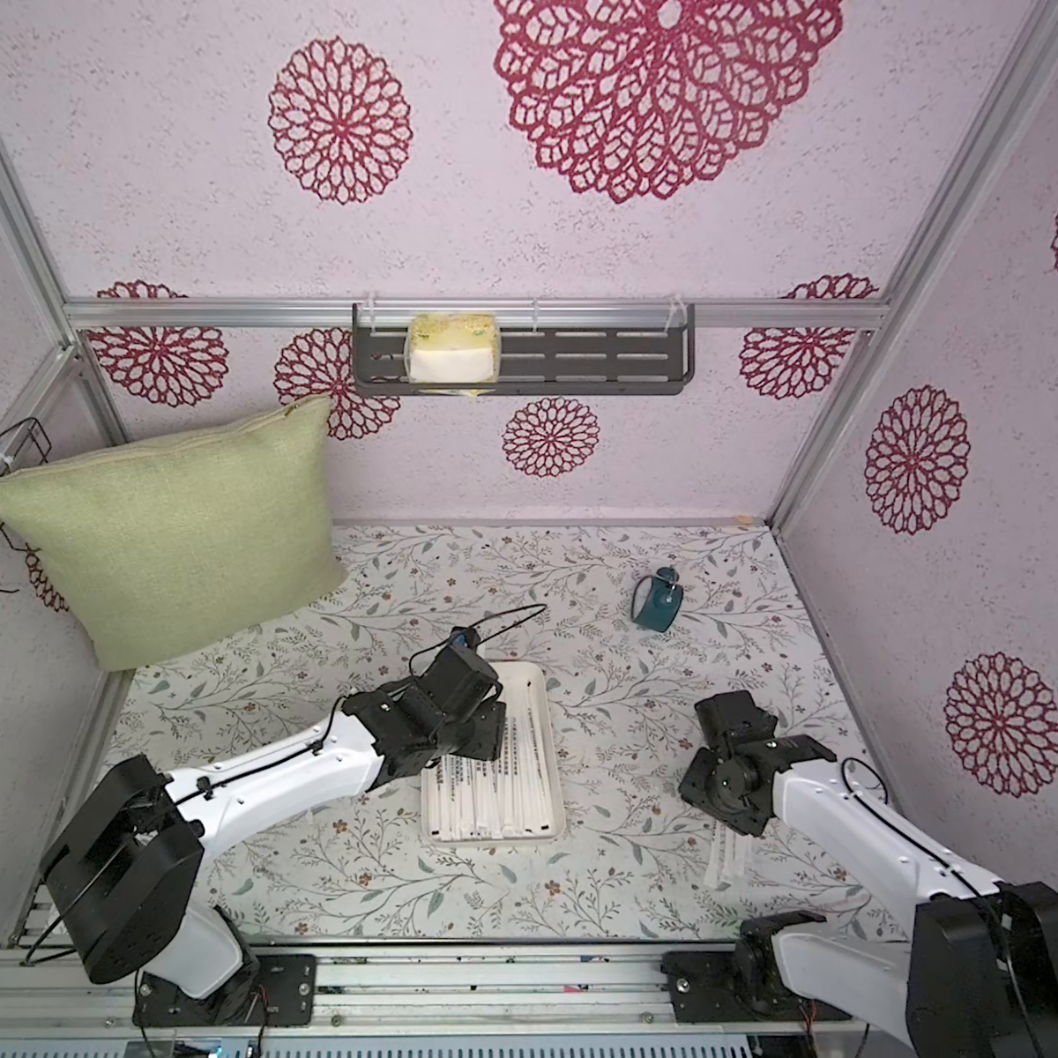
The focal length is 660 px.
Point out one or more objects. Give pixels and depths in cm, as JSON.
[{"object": "yellow white sponge box", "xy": [455, 353], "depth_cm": 92.1}, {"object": "teal alarm clock", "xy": [665, 593], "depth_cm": 102.3}, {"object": "green cushion", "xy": [225, 526], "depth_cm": 83.4}]
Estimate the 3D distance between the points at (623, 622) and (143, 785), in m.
0.83
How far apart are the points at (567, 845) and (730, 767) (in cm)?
29.0
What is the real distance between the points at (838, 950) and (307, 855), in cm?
59.4
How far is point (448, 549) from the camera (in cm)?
120.8
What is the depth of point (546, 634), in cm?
109.1
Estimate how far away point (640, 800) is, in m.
0.91
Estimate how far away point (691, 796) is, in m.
0.80
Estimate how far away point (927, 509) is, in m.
0.92
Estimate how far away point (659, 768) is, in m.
0.93
